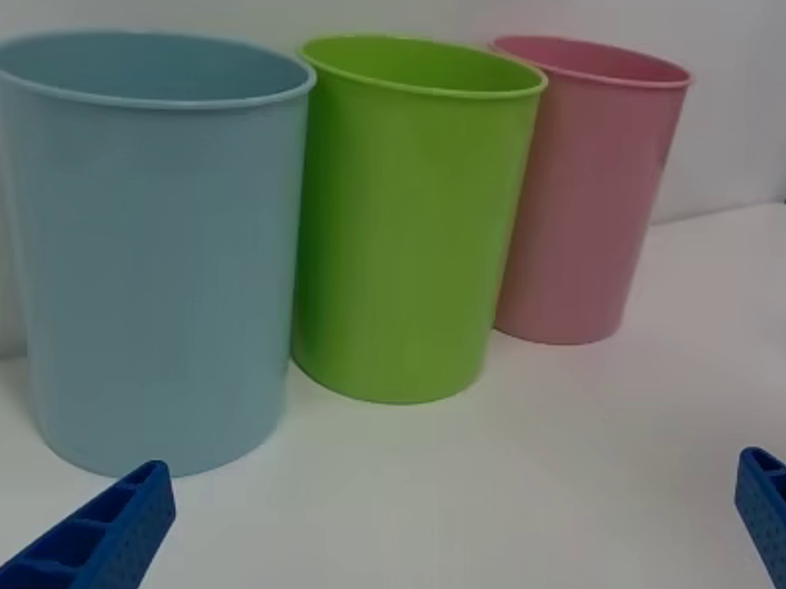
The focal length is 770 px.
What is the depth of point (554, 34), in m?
0.695
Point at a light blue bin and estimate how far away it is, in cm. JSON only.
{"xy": [143, 250], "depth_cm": 37.9}
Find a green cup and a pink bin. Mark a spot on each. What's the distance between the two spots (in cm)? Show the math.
Green cup: at (404, 219), depth ≈ 47.5 cm
Pink bin: at (582, 192), depth ≈ 58.5 cm
Difference in the image plane ≈ 13.0 cm
Depth difference = 58.5 - 47.5 = 11.0 cm
Straight-line distance = sqrt(difference in the image plane^2 + depth difference^2) = sqrt(13.0^2 + 11.0^2) = 17.0 cm
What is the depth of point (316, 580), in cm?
38.7
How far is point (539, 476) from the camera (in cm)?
48.3
